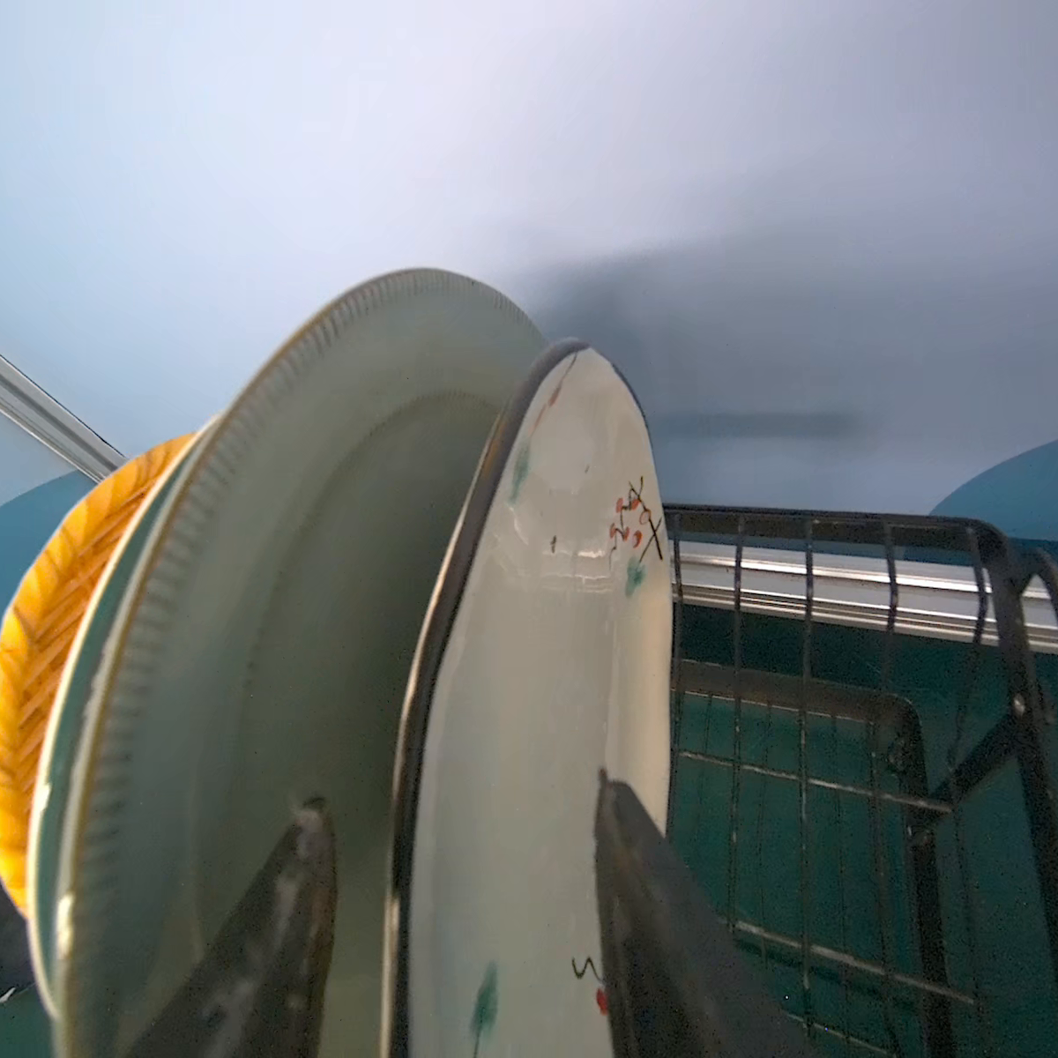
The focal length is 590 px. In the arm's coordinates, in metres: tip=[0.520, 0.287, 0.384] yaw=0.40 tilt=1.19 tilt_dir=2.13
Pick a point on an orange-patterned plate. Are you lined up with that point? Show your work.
Orange-patterned plate: at (55, 624)
Going straight down, the gripper lands at: (439, 825)
Offset right in the picture ≈ -0.118 m
Offset up in the picture ≈ 0.058 m
Picture right, in the arm's axes = (cos(yaw), sin(yaw)) = (cos(0.40), sin(0.40)) = (0.921, 0.389)
Picture up, in the arm's axes = (-sin(yaw), cos(yaw)) = (-0.389, 0.921)
Move = offset right × picture right + offset up × picture up = -0.118 × (0.921, 0.389) + 0.058 × (-0.389, 0.921) = (-0.131, 0.008) m
New position = tip + move = (0.520, 0.287) + (-0.131, 0.008) = (0.389, 0.295) m
Distance to move = √((-0.131)² + 0.008²) = 0.131 m
Lined up (within 0.02 m)? 0.131 ≥ 0.02, so no
